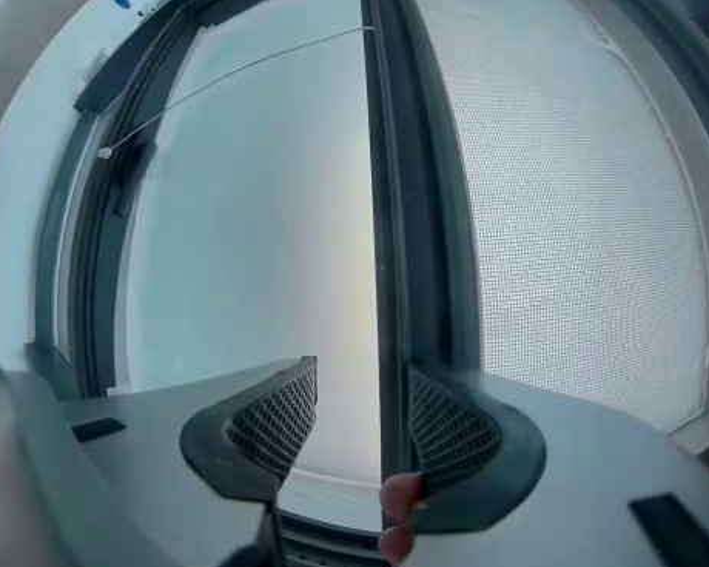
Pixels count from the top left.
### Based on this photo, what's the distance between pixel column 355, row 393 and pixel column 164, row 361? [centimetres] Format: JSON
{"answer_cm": 24}

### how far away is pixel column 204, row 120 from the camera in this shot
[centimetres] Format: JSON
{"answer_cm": 25}

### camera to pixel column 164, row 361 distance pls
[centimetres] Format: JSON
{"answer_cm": 24}

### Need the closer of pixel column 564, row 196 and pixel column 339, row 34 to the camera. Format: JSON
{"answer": "pixel column 564, row 196"}

